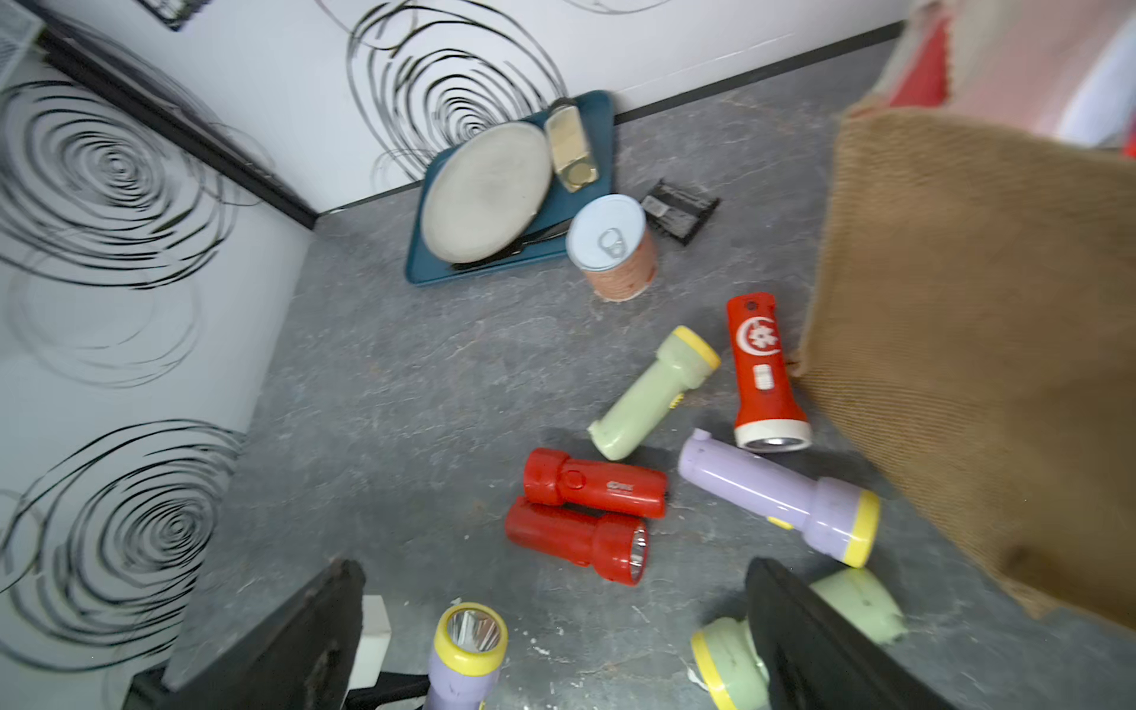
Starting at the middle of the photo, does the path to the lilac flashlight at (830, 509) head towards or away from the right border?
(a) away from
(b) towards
(b) towards
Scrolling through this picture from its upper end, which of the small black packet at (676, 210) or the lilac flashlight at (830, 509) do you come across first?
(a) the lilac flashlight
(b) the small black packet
(b) the small black packet
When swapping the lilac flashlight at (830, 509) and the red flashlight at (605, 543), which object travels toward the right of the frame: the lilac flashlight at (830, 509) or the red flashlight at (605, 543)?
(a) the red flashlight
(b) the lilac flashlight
(a) the red flashlight
